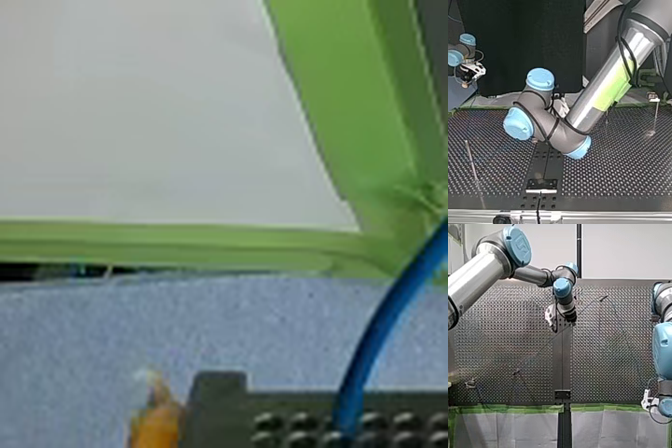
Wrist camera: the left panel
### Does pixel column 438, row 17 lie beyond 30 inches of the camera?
no

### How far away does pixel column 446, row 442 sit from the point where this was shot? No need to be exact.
Roughly 5 inches.

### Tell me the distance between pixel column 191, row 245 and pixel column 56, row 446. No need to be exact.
Around 5 inches, point to point.

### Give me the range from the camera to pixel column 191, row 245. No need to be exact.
Roughly 18 inches.

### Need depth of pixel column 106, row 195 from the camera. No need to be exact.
17 inches or so.

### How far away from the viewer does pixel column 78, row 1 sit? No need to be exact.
14 inches from the camera.

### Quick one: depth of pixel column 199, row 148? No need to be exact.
Looks like 16 inches.

